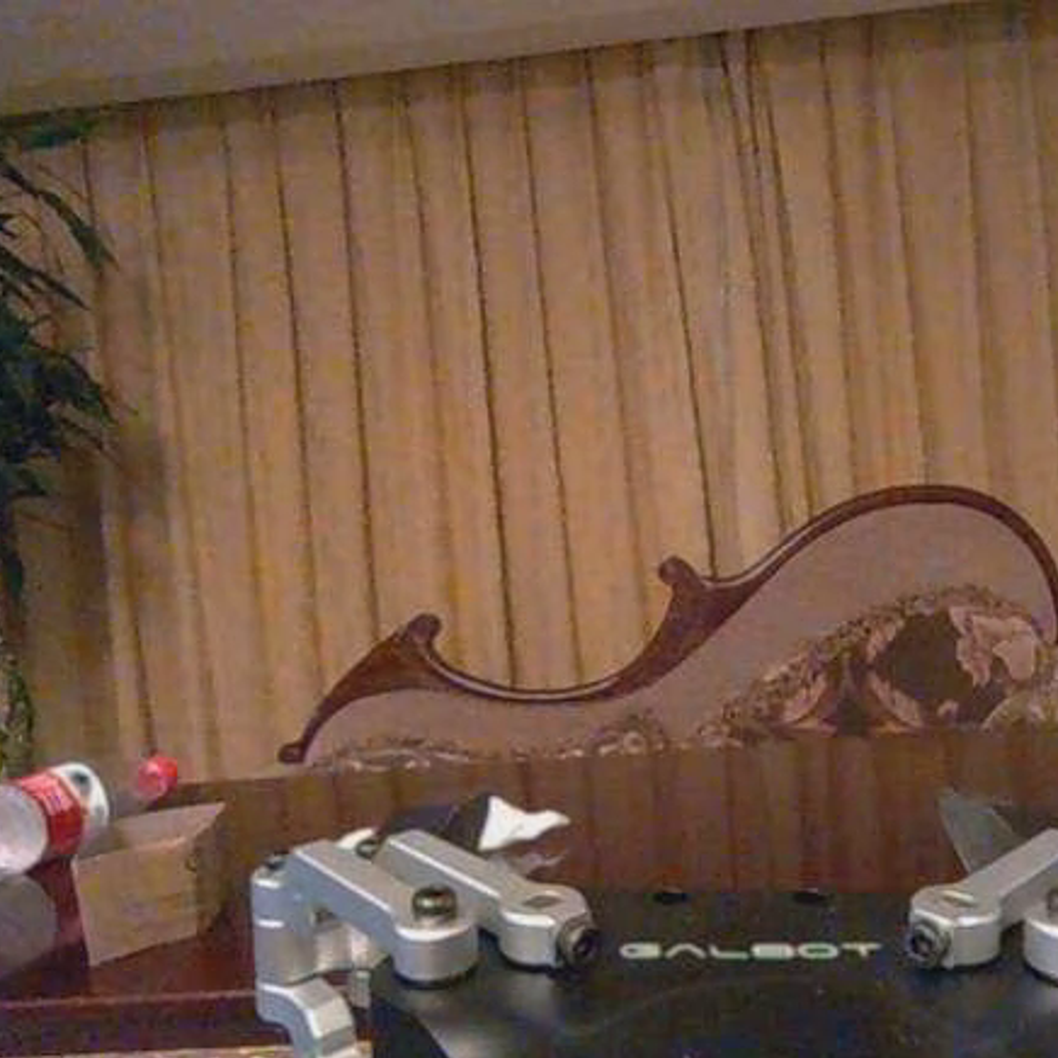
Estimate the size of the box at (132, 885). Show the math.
True size ≈ 7.3 cm
Edge pixels: (79, 896), (222, 869)
Size in the image = sqrt((222 - 79)^2 + (896 - 869)^2) = 146 px
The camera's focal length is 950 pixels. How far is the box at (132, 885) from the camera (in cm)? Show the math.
Depth = focal length * true size / size in the image = 950 * 7.3 / 146 = 47.5 cm
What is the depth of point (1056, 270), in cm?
249.2
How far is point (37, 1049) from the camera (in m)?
0.444
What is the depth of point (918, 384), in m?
2.524
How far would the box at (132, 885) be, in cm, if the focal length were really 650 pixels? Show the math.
Depth = focal length * true size / size in the image = 650 * 7.3 / 146 = 32.5 cm
